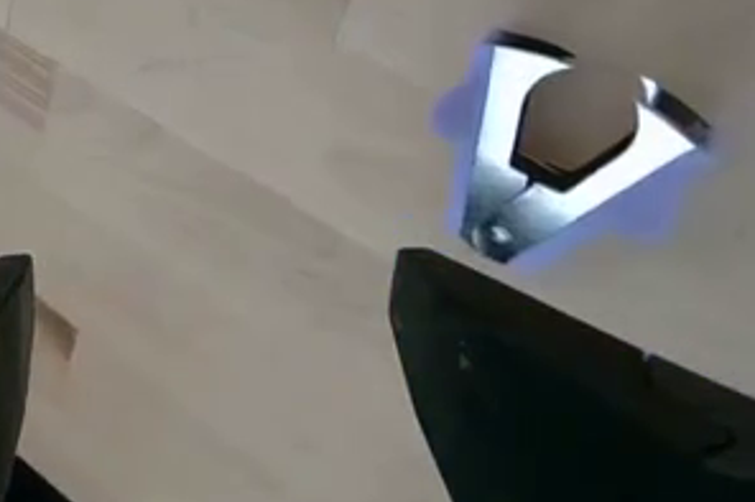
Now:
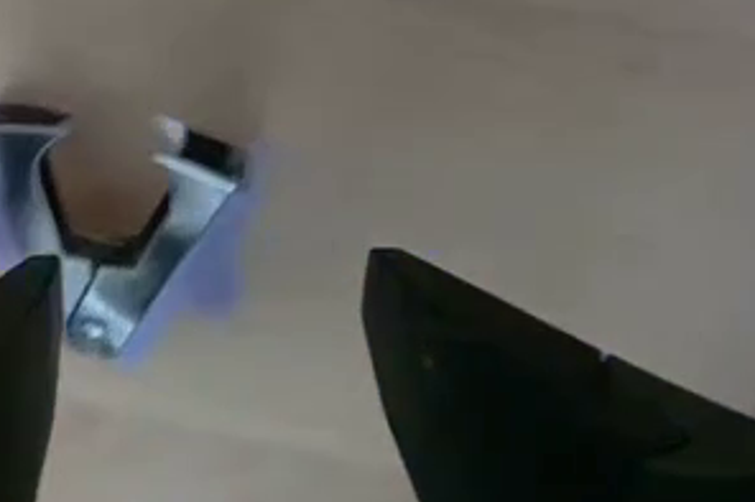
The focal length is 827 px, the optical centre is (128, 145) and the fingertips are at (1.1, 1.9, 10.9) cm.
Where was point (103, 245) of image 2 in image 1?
[541, 169]
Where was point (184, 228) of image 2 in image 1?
[629, 170]
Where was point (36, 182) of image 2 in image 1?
[520, 102]
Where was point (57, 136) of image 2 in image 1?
[559, 68]
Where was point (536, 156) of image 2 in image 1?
out of view
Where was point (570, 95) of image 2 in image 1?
out of view
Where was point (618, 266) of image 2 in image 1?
out of view
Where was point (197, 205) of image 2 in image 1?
[651, 154]
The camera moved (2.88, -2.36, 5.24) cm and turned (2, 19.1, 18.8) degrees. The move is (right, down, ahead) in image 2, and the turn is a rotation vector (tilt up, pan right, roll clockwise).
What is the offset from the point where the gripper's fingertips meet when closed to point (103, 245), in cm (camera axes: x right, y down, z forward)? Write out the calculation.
Same point in image 1: (541, 169)
Lens distortion: small
With the camera's turn undone = (541, 169) rotated by (-2, -19.1, -18.8) degrees = (232, 115)
Disparity in y = 115 − 245 = -130 px
Pixels from centre = 115 − 145 = -30 px
Depth = (focal length × move down − pixels from centre × move ahead) / disparity = (827 × (-2.36) − (-30) × 5.24) / (-130) = (-1951.72 − (-157.2)) / (-130) = -1794.52 / (-130) = 13.8 cm
Right of the camera = (x − centre x) × depth / focal length = (103 − 128) × 13.8 / 827 = -0.4 cm
Down from the camera = (y − centre y) × depth / focal length = (245 − 145) × 13.8 / 827 = 1.7 cm
Offset = (right, down, depth) − fingertips = (-0.4, 1.7, 13.8) − (1.1, 1.9, 10.9) = (-1.5, -0.2, 2.9) cm
If I closed now, would that point be between the fingertips? no
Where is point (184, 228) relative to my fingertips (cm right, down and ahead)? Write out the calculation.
Same point in image 1: (629, 170)
Lens distortion: small
With the camera's turn undone = (629, 170) rotated by (-2, -19.1, -18.8) degrees = (298, 93)
Disparity in y = 93 − 228 = -135 px
Pixels from centre = 93 − 145 = -52 px
Depth = (focal length × move down − pixels from centre × move ahead) / disparity = (827 × (-2.36) − (-52) × 5.24) / (-135) = (-1951.72 − (-272.48)) / (-135) = -1679.24 / (-135) = 12.4 cm
Right of the camera = (x − centre x) × depth / focal length = (184 − 128) × 12.4 / 827 = 0.8 cm
Down from the camera = (y − centre y) × depth / focal length = (228 − 145) × 12.4 / 827 = 1.2 cm
Offset = (right, down, depth) − fingertips = (0.8, 1.2, 12.4) − (1.1, 1.9, 10.9) = (-0.3, -0.7, 1.5) cm
If I closed now, would that point be between the fingertips? no
